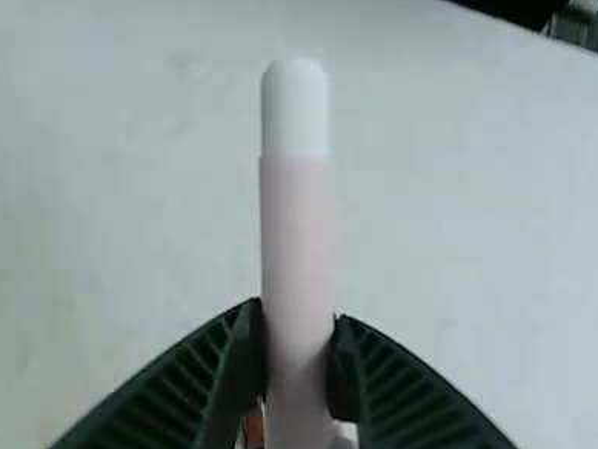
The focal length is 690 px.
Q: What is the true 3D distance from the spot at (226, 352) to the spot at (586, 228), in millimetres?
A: 333 millimeters
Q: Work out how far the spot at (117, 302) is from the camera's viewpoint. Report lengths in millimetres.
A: 331 millimeters
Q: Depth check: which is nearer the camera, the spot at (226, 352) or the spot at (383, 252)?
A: the spot at (226, 352)
